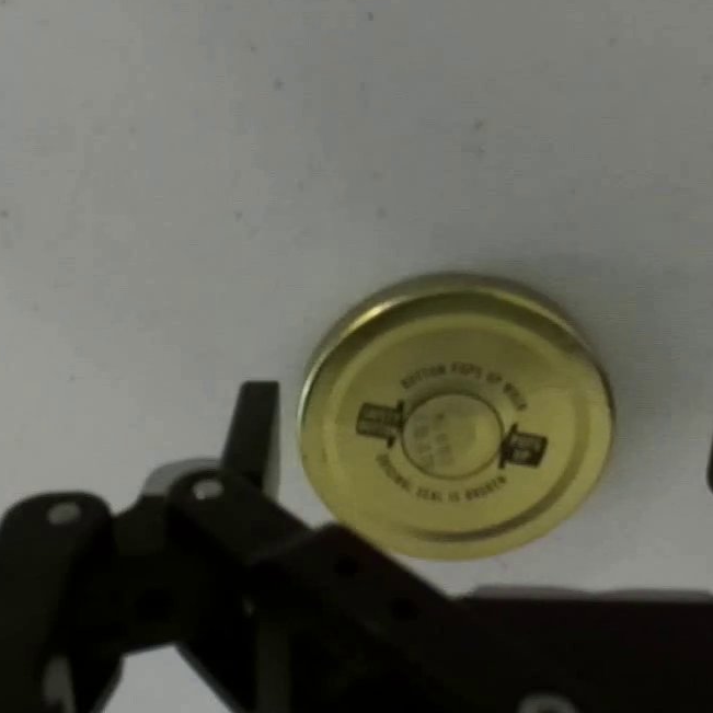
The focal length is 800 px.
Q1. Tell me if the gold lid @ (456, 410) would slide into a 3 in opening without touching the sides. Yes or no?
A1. yes

